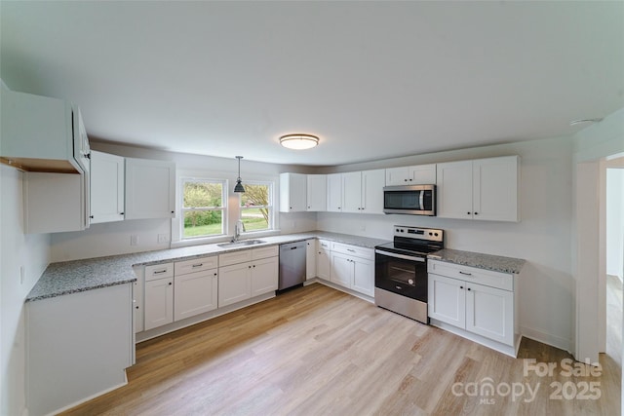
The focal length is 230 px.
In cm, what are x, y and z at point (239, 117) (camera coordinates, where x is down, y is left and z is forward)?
(-77, 62, 196)

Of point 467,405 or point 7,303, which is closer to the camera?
point 7,303

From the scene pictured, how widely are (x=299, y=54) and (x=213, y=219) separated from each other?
3.28m

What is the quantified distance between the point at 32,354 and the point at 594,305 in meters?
4.85

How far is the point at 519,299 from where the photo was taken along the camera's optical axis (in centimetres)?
278

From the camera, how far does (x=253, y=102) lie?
1669 mm

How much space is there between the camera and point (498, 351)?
2.49 meters

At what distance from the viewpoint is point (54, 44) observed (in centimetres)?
105

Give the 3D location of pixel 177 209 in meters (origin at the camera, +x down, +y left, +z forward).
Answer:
(0.03, 1.99, 3.44)

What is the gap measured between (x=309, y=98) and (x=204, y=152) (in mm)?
2343

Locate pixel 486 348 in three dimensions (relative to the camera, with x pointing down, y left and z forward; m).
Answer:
(1.55, -1.92, 2.55)

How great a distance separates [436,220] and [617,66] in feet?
8.00

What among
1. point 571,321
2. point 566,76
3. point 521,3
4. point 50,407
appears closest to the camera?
point 521,3

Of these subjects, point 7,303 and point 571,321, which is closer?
point 7,303

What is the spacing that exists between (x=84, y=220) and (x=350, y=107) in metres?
2.26

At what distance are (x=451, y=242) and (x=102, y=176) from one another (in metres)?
4.33

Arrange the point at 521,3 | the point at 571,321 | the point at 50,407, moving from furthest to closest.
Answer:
1. the point at 571,321
2. the point at 50,407
3. the point at 521,3

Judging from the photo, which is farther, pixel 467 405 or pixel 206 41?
pixel 467 405

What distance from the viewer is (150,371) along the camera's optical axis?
220 cm

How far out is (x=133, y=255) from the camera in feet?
9.53

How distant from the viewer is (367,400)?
6.16 ft

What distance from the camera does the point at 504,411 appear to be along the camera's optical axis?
179cm

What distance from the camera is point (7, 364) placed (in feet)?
4.42
